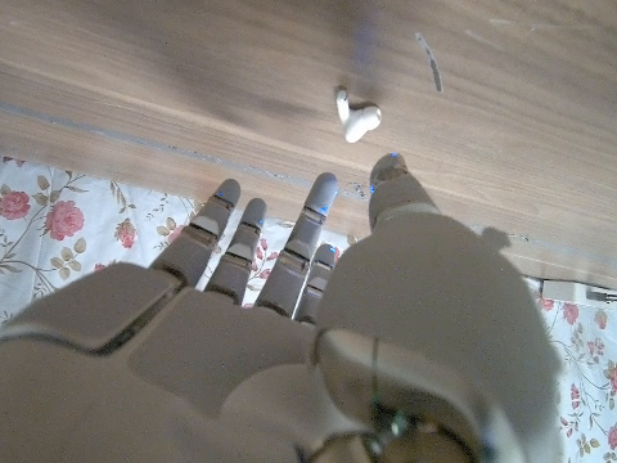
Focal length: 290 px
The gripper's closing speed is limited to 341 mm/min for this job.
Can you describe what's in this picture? A grey robotic hand reaches toward a white wireless earbud lying on a scuffed wood-grain surface, with a floral-patterned fabric beyond its edge.
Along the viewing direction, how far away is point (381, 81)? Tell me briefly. Approximately 14.6cm.
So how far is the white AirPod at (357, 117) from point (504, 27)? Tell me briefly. 7.3cm
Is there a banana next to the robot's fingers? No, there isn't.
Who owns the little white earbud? The photo can't tell me that.
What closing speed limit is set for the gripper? 341 mm/min
